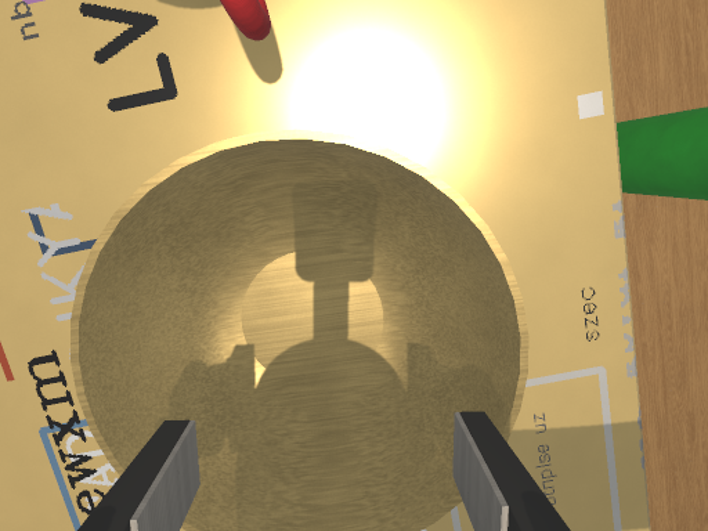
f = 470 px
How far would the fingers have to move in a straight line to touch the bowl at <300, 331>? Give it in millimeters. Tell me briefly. The bowl lies roughly 101 millimeters from the fingertips.
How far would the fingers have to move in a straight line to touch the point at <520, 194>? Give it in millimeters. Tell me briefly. The point at <520, 194> lies roughly 146 millimeters from the fingertips.
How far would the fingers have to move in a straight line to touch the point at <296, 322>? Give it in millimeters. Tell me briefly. The point at <296, 322> lies roughly 102 millimeters from the fingertips.
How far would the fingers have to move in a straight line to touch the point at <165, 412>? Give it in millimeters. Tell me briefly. The point at <165, 412> lies roughly 108 millimeters from the fingertips.
